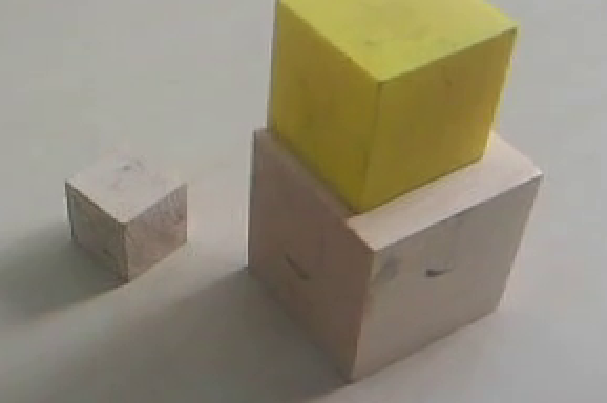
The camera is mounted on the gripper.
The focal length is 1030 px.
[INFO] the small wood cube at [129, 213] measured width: 5.3 cm
